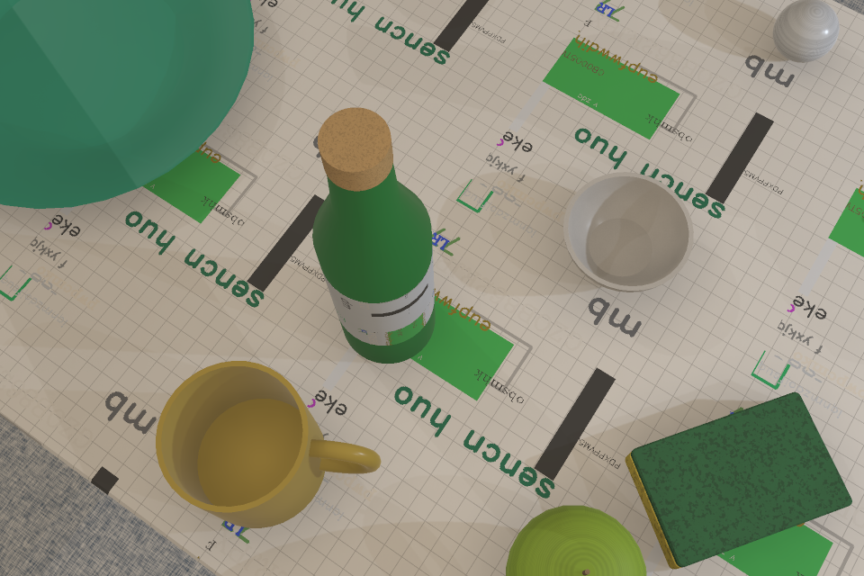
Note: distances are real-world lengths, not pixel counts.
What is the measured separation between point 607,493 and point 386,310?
183mm

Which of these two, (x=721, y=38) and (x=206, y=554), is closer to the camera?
(x=206, y=554)

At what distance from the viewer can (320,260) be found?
0.456 metres

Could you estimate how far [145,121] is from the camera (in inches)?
25.21

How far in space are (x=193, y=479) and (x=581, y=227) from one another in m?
0.288

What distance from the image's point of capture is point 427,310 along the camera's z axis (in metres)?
0.532

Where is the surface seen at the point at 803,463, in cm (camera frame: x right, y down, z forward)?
(21.4, 10.1, 53.0)

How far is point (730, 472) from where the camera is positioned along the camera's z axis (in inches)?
20.81

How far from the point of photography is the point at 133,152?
62.5cm

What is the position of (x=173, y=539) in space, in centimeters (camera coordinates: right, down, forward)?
(-15.3, 14.9, 54.6)

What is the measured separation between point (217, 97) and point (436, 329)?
22.1 cm

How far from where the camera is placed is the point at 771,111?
64.0 centimetres

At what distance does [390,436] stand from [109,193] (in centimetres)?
24.3

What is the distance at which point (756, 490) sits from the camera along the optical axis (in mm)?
525

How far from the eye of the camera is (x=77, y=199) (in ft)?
1.970

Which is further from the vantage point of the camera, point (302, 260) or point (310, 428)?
point (302, 260)

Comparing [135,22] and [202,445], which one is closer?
[202,445]
